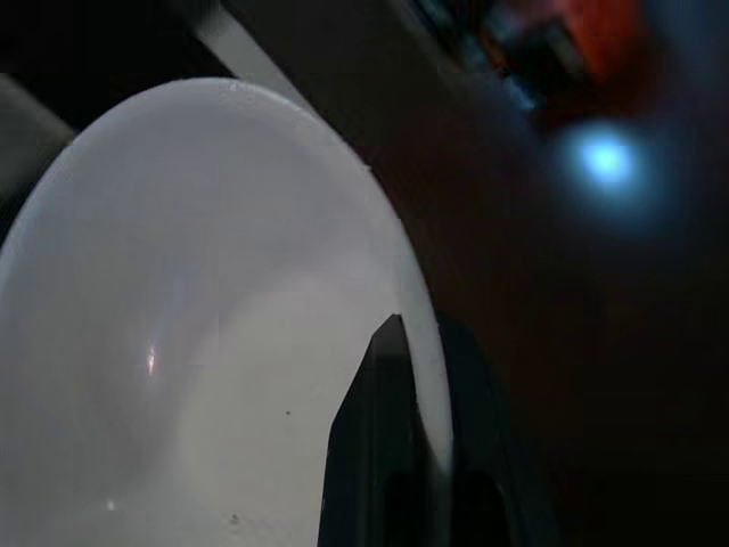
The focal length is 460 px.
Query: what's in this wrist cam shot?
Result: A dark gripper at the rim of a white, dish-like piece over a dark surface, with a blurry reddish-orange object and a bluish glare spot at the upper right.
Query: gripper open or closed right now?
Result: Looks closed on the rim
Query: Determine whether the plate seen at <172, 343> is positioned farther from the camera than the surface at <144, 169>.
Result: Yes.
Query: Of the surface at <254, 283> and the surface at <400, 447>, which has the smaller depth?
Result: surface at <400, 447>
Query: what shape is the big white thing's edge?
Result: Its visible edge is a smooth, rounded curve.
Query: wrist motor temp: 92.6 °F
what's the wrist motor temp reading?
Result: 92.6 °F
